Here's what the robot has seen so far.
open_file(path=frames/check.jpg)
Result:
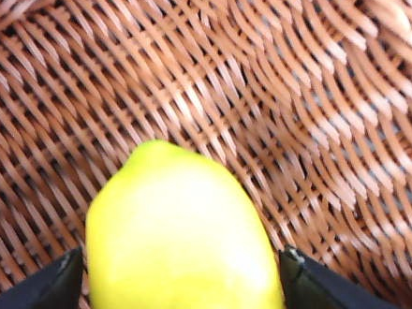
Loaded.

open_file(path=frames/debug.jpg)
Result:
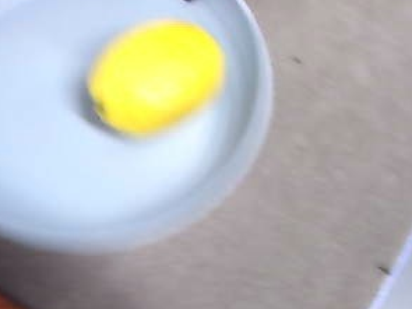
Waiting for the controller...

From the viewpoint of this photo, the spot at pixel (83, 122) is 15 inches away.
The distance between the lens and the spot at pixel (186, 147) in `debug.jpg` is 16 inches.
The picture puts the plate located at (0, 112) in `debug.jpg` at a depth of 15 inches.
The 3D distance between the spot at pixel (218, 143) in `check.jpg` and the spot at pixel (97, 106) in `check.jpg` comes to 2 inches.
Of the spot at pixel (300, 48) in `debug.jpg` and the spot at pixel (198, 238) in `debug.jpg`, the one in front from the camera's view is the spot at pixel (198, 238) in `debug.jpg`.
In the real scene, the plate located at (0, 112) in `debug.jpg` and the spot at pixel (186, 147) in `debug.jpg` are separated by 5 inches, point to point.
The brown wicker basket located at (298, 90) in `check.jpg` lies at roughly 6 inches from the camera.
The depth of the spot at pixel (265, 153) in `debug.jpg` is 17 inches.
